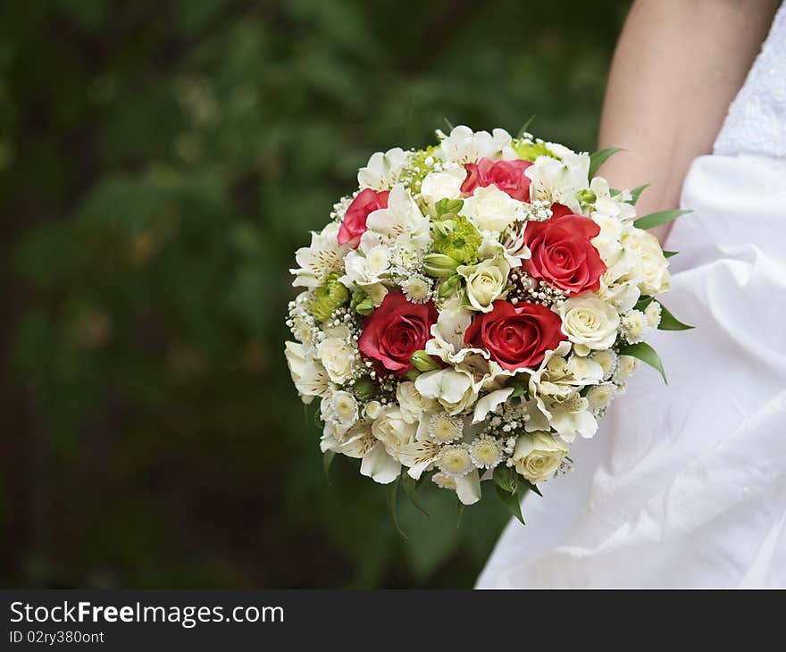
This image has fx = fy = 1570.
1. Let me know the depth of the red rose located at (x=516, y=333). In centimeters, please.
95 cm
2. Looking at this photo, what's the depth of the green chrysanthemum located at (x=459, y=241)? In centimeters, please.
96 cm
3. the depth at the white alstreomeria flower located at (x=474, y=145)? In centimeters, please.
103 cm
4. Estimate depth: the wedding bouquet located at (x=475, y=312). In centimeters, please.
96 cm
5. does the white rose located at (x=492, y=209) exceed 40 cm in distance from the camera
yes
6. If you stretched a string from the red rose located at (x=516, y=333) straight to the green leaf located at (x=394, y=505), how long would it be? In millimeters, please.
157 mm
